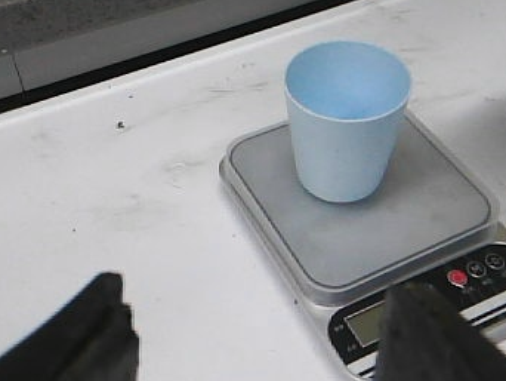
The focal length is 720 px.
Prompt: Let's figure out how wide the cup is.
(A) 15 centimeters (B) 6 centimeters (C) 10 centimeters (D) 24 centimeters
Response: B

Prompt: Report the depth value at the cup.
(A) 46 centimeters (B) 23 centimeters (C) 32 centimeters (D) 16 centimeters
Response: A

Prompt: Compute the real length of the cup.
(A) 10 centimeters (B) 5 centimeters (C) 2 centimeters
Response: A

